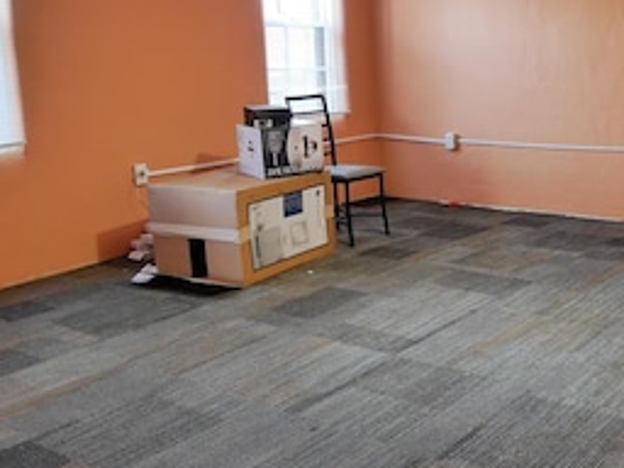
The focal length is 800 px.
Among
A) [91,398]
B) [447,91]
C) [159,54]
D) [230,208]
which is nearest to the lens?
[91,398]

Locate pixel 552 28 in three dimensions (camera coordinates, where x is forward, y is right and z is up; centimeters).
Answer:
(567, 176, 151)

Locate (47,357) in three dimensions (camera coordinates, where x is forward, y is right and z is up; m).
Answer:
(3.72, -1.10, -0.53)

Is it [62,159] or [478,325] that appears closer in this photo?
[478,325]

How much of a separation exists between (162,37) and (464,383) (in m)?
3.21

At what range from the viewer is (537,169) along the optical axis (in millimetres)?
5998

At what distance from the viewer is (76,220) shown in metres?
5.03

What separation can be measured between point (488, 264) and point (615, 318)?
1.16m

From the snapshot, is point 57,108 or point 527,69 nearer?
point 57,108

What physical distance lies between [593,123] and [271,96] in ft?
7.76

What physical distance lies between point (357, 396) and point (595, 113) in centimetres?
346

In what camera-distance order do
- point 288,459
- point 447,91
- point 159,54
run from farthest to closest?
point 447,91
point 159,54
point 288,459

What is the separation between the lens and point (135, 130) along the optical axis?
17.1ft

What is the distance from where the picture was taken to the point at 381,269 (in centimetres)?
476

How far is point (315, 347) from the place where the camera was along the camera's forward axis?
359 cm

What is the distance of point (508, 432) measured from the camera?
2675 millimetres

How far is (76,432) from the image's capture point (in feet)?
9.74

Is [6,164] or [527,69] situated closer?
[6,164]

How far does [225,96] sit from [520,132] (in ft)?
7.24

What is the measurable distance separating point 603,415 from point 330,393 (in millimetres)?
1021

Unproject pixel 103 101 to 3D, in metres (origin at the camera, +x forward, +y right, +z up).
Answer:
(5.03, -1.19, 0.79)

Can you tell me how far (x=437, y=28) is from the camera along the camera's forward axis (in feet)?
20.9

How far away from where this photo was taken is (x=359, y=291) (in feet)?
14.3
